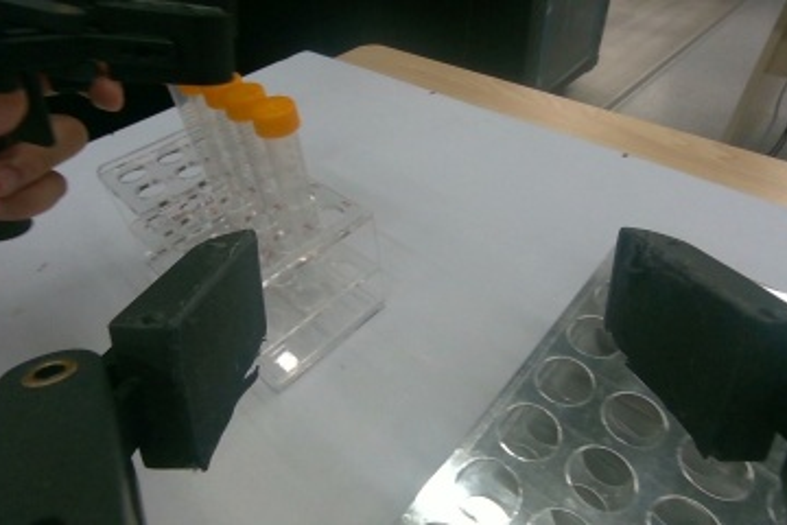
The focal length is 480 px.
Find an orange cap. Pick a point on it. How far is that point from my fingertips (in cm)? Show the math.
Where the fingertips would meet: pixel (439, 290), depth ≈ 11.2 cm
Orange cap: pixel (274, 112), depth ≈ 21.1 cm
Ahead = object depth − fingertip depth = 21.1 − 11.2 = 9.9 cm
Right of the fingertips ≈ -6.6 cm
Down from the fingertips ≈ -7.3 cm
Distance = √(ahead² + right² + down²) = √(9.9² + (-6.6)² + (-7.3)²) = 14.0 cm
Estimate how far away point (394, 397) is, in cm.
24.1
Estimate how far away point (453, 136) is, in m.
0.418
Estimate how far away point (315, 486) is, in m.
0.211
